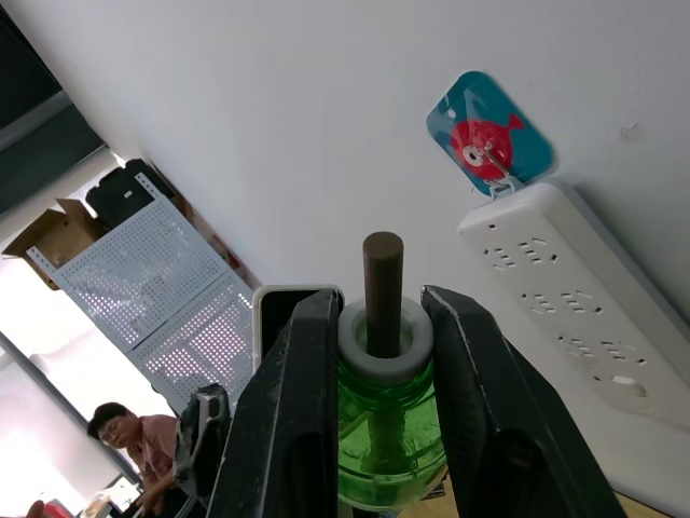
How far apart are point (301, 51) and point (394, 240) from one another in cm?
31.0

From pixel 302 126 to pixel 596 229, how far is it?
290 millimetres

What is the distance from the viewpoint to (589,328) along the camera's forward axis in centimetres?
25.4

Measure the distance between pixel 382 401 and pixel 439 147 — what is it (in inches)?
9.26

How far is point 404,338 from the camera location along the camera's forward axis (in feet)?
0.29

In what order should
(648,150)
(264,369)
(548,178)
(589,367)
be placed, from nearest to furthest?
(264,369) < (648,150) < (548,178) < (589,367)

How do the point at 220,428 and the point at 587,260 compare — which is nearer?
the point at 220,428

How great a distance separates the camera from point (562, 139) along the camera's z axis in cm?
21.8

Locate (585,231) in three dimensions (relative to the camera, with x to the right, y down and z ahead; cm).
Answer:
(12.7, -1.3, 22.1)

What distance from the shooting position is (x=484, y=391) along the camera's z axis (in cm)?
6.4

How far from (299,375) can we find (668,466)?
0.40 meters

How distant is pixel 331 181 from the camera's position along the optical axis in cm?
45.4

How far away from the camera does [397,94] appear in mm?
286

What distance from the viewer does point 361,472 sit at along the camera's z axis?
9.4 cm

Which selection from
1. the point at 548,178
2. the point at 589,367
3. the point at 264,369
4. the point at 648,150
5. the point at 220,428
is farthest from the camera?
the point at 589,367

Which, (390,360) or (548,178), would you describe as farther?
(548,178)

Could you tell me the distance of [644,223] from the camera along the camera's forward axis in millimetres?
215

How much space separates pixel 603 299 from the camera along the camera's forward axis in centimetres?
23.0

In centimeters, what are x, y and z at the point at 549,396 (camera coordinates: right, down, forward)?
(3.1, 2.2, 6.4)

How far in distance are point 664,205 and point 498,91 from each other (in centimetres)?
10.0

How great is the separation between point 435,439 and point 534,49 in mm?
189

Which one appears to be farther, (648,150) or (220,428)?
(648,150)

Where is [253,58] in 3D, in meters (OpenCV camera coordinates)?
(-0.090, -0.194, 0.409)
